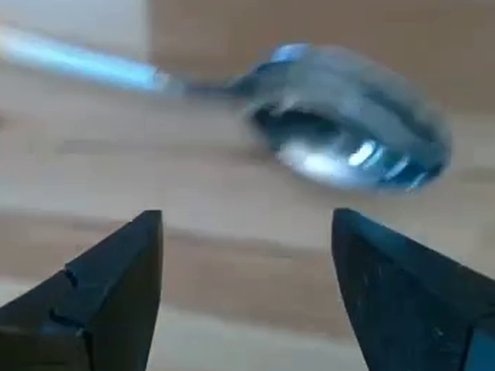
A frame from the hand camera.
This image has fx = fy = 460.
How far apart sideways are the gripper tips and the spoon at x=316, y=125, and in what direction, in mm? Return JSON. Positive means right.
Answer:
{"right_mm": 17}
